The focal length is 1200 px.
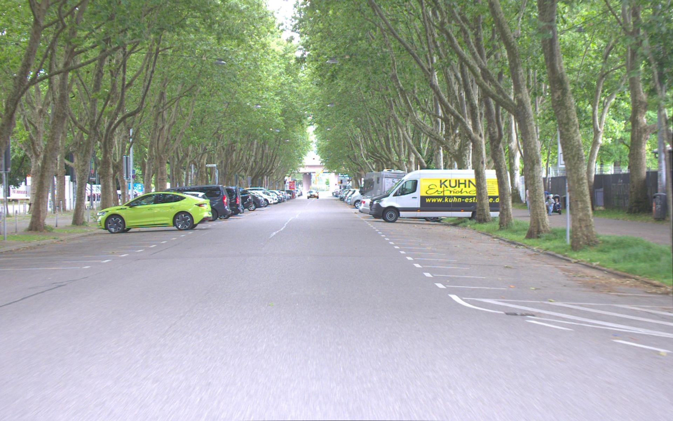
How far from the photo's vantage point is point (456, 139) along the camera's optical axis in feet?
226

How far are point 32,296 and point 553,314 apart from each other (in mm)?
7899

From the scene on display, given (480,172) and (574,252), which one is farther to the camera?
(480,172)

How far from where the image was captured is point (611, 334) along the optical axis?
14035 mm

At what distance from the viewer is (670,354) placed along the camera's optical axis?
1208 centimetres

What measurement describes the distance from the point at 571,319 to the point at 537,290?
16.1ft

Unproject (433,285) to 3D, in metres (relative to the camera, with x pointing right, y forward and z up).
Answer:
(1.73, 20.88, -1.36)

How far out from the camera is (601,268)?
92.4ft

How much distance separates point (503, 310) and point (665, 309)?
9.65 feet

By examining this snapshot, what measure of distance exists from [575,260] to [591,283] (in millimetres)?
8223

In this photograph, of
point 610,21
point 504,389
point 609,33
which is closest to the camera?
point 504,389

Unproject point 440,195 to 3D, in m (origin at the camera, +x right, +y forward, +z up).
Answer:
(5.15, 58.21, 0.53)

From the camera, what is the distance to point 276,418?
8183 millimetres

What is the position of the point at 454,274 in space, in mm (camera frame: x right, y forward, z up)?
(2351, 23559, -1326)

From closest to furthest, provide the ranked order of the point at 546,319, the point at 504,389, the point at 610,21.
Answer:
the point at 504,389, the point at 546,319, the point at 610,21

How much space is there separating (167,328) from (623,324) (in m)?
5.85

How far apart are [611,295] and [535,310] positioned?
13.0 feet

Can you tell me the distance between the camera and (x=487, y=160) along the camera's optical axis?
5430cm

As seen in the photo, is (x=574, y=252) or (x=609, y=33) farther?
(x=609, y=33)

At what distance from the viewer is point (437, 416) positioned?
829 centimetres

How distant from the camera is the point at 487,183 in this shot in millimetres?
54326

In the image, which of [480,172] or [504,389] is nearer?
[504,389]

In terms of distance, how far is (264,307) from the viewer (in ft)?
52.8
